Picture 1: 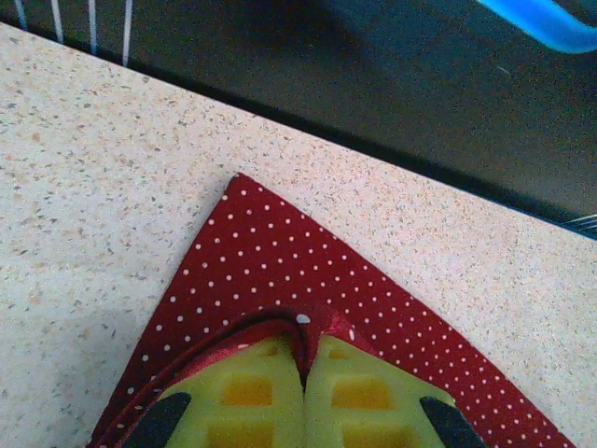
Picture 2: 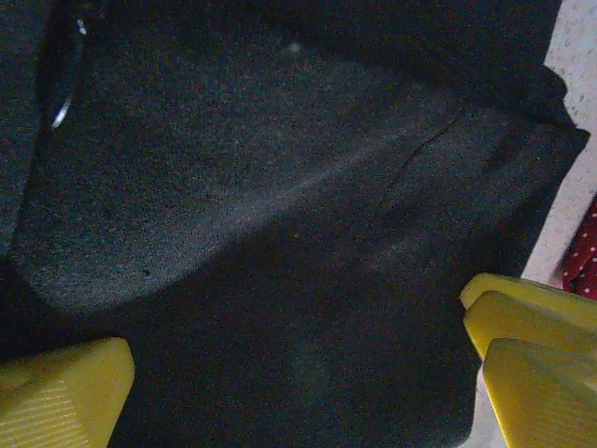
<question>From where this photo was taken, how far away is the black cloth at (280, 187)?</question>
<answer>Approx. 4.5 in</answer>
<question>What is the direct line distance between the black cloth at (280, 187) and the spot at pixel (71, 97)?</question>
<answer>Approx. 2.3 in</answer>
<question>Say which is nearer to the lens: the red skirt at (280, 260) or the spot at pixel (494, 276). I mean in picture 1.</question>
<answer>The red skirt at (280, 260)</answer>
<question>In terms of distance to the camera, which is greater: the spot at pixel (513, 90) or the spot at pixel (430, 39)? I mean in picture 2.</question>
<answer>The spot at pixel (513, 90)</answer>
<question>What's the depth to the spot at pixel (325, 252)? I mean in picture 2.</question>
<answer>Approx. 5.3 in</answer>
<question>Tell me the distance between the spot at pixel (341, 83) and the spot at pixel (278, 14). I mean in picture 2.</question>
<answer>Approx. 1.1 in</answer>
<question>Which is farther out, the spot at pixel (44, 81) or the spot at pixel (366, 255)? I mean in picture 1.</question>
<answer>The spot at pixel (366, 255)</answer>
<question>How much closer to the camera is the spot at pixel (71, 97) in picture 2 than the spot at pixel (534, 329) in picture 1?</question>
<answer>10.9 in</answer>
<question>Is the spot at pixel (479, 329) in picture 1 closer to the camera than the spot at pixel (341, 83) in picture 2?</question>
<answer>No</answer>
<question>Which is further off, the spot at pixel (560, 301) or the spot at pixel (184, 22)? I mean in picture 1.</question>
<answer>The spot at pixel (560, 301)</answer>
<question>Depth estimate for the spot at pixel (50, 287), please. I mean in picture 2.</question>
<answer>Approx. 3.4 in</answer>
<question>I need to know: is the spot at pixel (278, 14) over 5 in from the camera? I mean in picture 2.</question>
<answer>No</answer>
